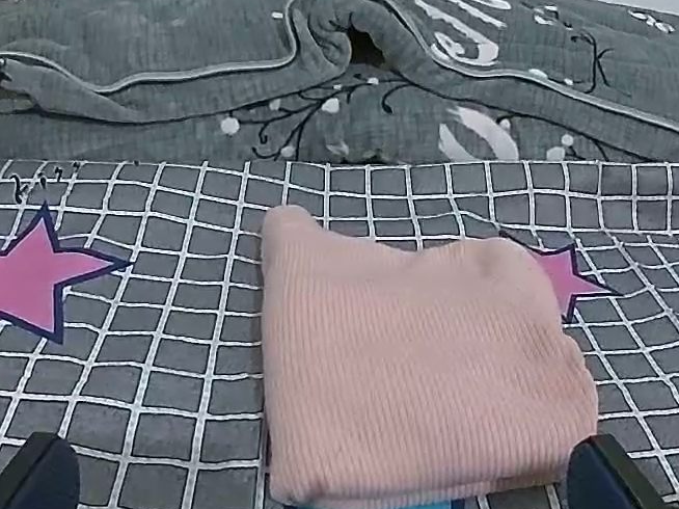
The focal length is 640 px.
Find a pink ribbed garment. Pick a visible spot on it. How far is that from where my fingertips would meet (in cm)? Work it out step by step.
Where the fingertips would meet: pixel (321, 432), depth ≈ 13.1 cm
Pink ribbed garment: pixel (415, 374), depth ≈ 35.6 cm
Forward = object depth − fingertip depth = 35.6 − 13.1 = 22.5 cm
Right of the fingertips ≈ 5.3 cm
Down from the fingertips ≈ 2.7 cm
Straight-line distance = √(forward² + right² + down²) = √(22.5² + 5.3² + 2.7²) = 23.3 cm
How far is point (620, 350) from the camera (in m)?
0.47
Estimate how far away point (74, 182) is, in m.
0.60
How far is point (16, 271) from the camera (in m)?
0.51
